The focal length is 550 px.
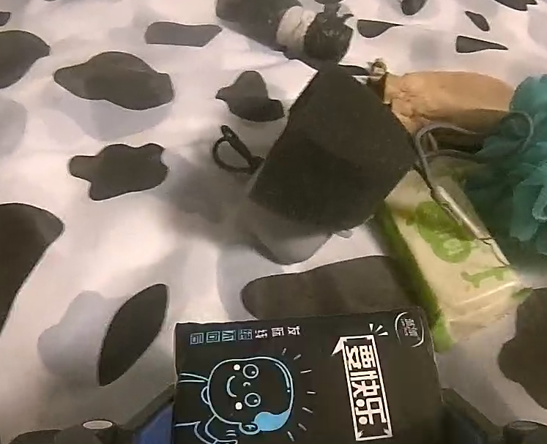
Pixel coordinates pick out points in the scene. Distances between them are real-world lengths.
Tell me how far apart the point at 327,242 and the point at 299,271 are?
27 millimetres

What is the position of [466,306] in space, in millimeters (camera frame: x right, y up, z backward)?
(99, -43, -265)

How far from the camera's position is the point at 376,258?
29.6 cm

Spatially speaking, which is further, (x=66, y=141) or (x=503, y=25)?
(x=503, y=25)

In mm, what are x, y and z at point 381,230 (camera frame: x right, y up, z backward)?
(62, -4, -311)

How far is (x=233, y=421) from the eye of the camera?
123 millimetres

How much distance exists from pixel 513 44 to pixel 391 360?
1.445 ft

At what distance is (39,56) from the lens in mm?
359

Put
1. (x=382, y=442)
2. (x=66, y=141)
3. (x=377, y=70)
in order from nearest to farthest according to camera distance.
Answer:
(x=382, y=442) < (x=66, y=141) < (x=377, y=70)

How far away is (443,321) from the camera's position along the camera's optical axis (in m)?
0.262

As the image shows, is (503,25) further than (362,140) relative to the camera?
Yes

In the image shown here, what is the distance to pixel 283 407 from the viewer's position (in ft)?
0.409

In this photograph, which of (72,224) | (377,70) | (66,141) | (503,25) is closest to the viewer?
(72,224)

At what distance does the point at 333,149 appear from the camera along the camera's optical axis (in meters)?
0.231

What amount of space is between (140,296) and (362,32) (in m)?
0.318

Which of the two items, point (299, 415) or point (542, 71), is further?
point (542, 71)

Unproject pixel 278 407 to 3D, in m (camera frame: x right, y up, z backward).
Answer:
(0.001, -0.044, -0.125)

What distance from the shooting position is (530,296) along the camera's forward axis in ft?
0.939

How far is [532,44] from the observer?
469mm

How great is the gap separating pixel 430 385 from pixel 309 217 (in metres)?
0.133

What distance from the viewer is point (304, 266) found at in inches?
11.38

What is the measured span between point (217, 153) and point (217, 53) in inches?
4.46

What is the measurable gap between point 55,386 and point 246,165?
0.567 ft
